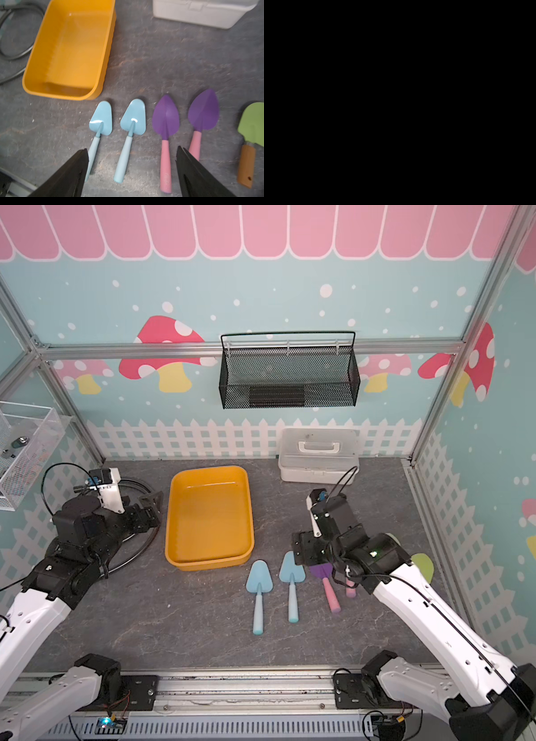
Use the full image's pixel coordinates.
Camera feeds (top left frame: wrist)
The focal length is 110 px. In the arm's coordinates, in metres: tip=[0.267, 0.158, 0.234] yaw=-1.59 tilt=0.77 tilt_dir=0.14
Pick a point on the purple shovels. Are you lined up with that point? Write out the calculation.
Purple shovels: pixel (165, 117)
Where the gripper would land if lowered vertically: (142, 140)
Offset right in the picture ≈ 0.066 m
Offset up in the picture ≈ 0.056 m
Picture right, in the arm's axes = (cos(yaw), sin(yaw)) = (cos(-1.59), sin(-1.59)) = (-0.019, -1.000)
Picture up, in the arm's axes = (-sin(yaw), cos(yaw)) = (1.000, -0.019)
Move = offset right × picture right + offset up × picture up = 0.066 × (-0.019, -1.000) + 0.056 × (1.000, -0.019) = (0.055, -0.067) m
New position = tip + move = (0.267, 0.158) + (0.055, -0.067) = (0.322, 0.091) m
Length of the move = √(0.055² + (-0.067)²) = 0.087 m
Lined up (within 0.02 m)? 0.087 ≥ 0.02, so no
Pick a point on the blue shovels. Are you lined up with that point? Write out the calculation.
Blue shovels: pixel (129, 119)
Where the gripper would land if lowered vertically: (142, 140)
Offset right in the picture ≈ -0.036 m
Offset up in the picture ≈ 0.052 m
Picture right, in the arm's axes = (cos(yaw), sin(yaw)) = (cos(-1.59), sin(-1.59)) = (-0.019, -1.000)
Picture up, in the arm's axes = (-sin(yaw), cos(yaw)) = (1.000, -0.019)
Move = offset right × picture right + offset up × picture up = -0.036 × (-0.019, -1.000) + 0.052 × (1.000, -0.019) = (0.053, 0.035) m
New position = tip + move = (0.267, 0.158) + (0.053, 0.035) = (0.320, 0.193) m
Length of the move = √(0.053² + 0.035²) = 0.064 m
Lined up (within 0.02 m)? 0.064 ≥ 0.02, so no
